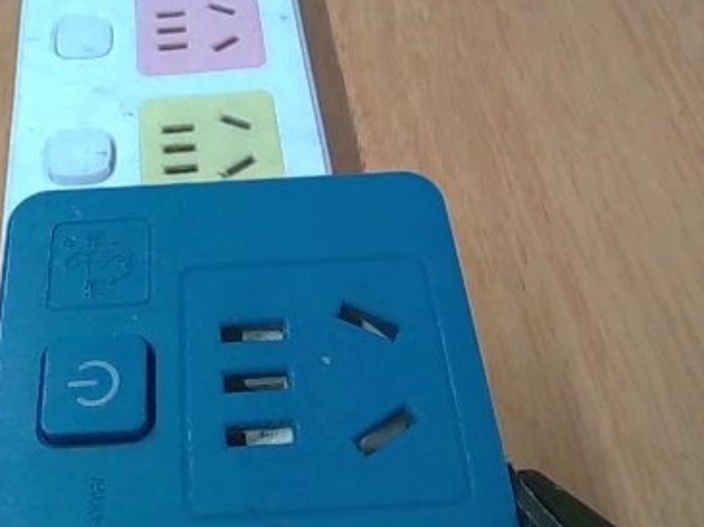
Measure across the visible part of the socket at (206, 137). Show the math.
Actual size: about 3.3 cm
Edges: (141, 141), (277, 133)
Apparent size = sqrt((277 - 141)^2 + (141 - 133)^2) = 136 px
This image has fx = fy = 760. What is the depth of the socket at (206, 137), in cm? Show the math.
Distance from the camera = focal length * actual size / apparent size = 760 * 3.3 / 136 = 18.4 cm
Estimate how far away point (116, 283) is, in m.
0.095
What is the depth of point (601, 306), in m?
0.194
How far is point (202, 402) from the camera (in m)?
0.087
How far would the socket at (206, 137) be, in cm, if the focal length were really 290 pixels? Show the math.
Distance from the camera = focal length * actual size / apparent size = 290 * 3.3 / 136 = 7.0 cm
